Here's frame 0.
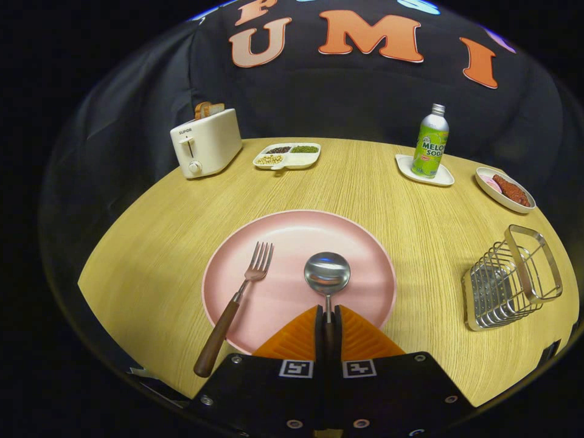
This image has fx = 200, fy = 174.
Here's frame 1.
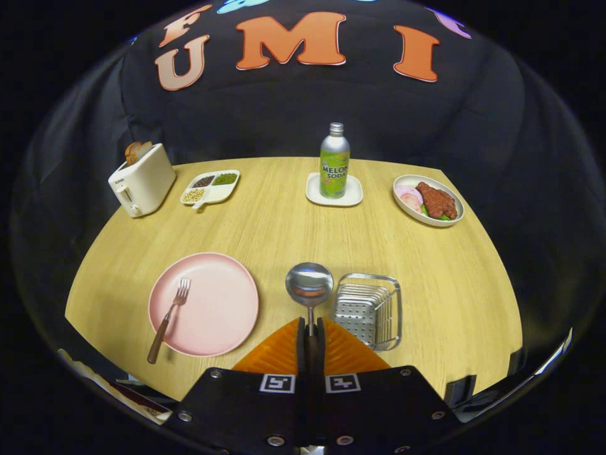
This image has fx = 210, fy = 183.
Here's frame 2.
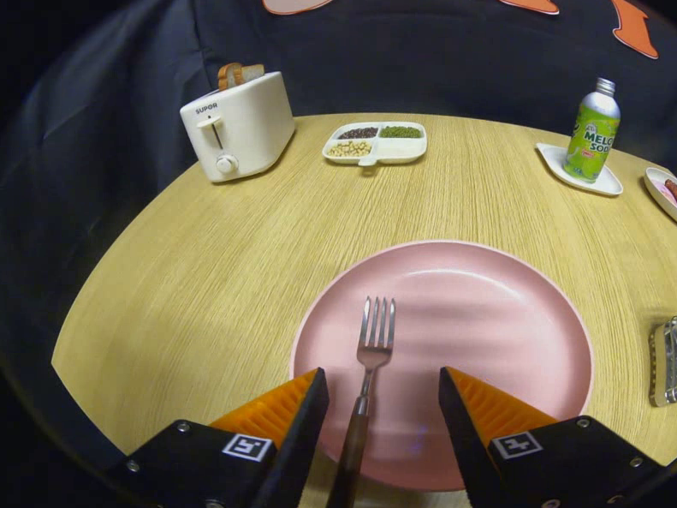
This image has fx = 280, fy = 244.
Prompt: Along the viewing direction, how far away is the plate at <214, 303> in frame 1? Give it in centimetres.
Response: 29.2

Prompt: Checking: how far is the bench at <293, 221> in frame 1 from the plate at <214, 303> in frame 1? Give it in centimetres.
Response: 24.5

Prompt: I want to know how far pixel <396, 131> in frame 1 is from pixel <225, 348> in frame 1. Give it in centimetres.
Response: 82.3

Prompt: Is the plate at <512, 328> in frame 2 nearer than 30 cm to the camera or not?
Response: yep

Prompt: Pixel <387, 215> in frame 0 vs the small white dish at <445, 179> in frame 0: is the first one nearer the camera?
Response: yep

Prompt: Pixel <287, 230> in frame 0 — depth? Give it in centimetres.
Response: 27.5

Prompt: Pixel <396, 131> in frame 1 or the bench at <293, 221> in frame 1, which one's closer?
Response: bench at <293, 221> in frame 1

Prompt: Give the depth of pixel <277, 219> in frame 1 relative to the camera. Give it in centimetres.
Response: 44.4

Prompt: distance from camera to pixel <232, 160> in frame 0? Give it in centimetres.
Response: 55.8

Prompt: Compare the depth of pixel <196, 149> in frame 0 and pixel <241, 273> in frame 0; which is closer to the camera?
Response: pixel <241, 273> in frame 0

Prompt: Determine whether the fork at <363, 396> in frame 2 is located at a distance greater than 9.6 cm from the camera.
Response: yep

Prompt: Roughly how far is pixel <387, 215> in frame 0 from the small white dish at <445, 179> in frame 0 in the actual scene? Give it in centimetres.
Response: 23.2

